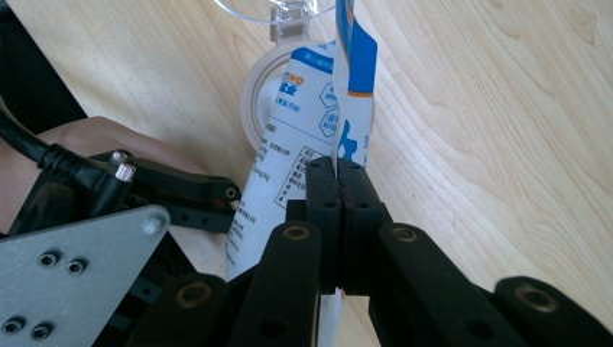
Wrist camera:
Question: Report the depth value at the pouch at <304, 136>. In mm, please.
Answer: Roughly 138 mm.

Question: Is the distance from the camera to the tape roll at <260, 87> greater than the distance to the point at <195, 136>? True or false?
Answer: False.

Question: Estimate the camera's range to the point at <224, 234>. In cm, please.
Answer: I'd say 27.1 cm.

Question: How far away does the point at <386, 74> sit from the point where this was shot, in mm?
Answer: 281 mm, roughly.

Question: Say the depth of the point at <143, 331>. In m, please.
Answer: 0.048 m, roughly.

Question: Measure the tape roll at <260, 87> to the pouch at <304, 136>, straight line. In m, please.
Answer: Estimated: 0.059 m.

